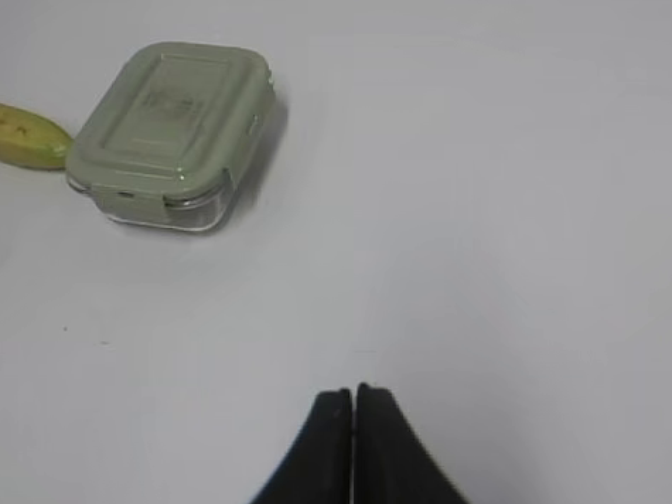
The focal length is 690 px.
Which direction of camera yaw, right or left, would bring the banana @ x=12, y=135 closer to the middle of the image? Left.
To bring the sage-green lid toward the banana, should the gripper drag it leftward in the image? Yes.
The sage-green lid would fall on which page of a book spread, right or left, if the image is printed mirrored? Right.
